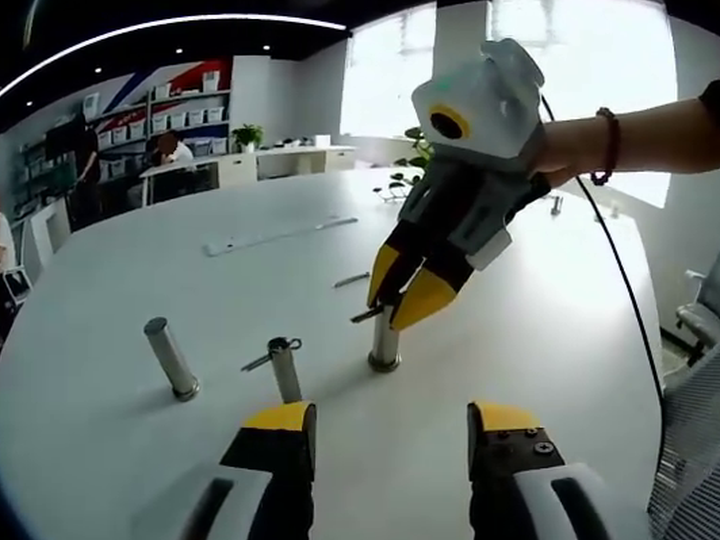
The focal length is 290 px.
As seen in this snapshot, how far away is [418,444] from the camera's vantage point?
0.16 metres

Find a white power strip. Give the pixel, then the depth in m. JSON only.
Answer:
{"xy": [279, 234], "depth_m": 0.488}

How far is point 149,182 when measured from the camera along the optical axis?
261.4 centimetres

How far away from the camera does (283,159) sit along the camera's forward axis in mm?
4454

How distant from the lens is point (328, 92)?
4197 millimetres

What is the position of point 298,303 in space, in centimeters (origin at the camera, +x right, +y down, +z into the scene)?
(-6.6, 3.6, 30.3)

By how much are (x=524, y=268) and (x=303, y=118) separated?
5.59m

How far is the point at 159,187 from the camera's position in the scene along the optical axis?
315.0 cm

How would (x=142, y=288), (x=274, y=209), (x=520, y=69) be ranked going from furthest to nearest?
(x=274, y=209), (x=142, y=288), (x=520, y=69)

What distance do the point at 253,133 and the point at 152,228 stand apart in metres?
2.95

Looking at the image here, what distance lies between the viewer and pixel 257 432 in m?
0.08

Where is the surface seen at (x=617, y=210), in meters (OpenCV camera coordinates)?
(1.377, -0.344, 1.056)

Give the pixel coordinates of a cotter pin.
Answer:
(260, 357)

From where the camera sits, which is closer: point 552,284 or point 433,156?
point 433,156

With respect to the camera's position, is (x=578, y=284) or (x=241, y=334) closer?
(x=241, y=334)

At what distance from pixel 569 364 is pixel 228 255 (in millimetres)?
466

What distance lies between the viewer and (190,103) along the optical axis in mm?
3845

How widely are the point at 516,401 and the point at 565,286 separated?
0.27m

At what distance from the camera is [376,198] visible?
75.2 cm
